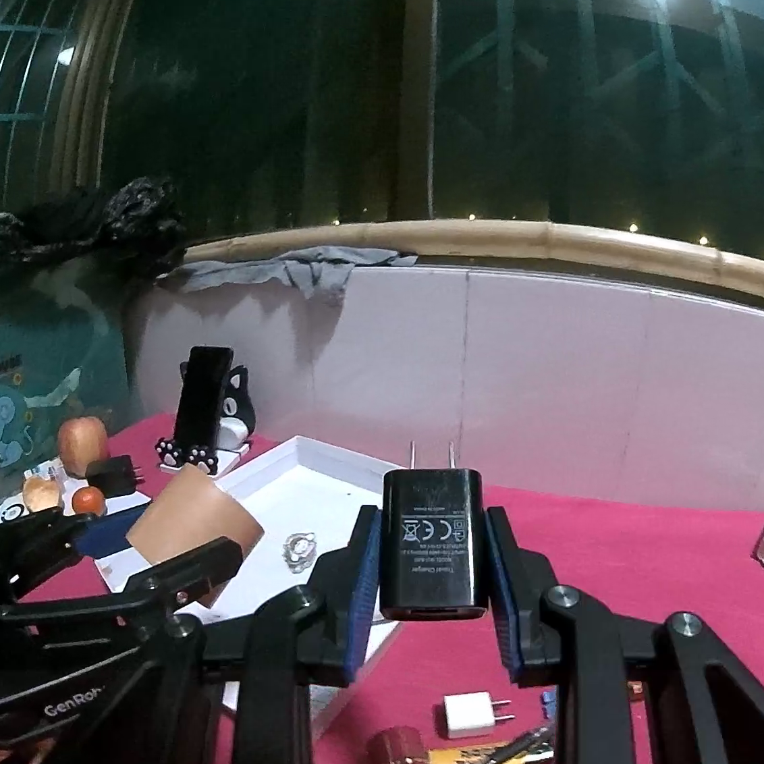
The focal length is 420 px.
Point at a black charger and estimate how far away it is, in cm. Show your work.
Position in the image: (434, 557)
Endpoints: (381, 533), (484, 530)
Apparent span = sqrt((484 - 381)^2 + (533 - 530)^2) = 103 px
Actual span: about 2.8 cm
Distance = focal length * actual span / apparent span = 420 * 2.8 / 103 = 11.4 cm
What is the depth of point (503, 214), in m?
0.581
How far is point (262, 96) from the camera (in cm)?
59.2
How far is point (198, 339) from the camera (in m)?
0.563
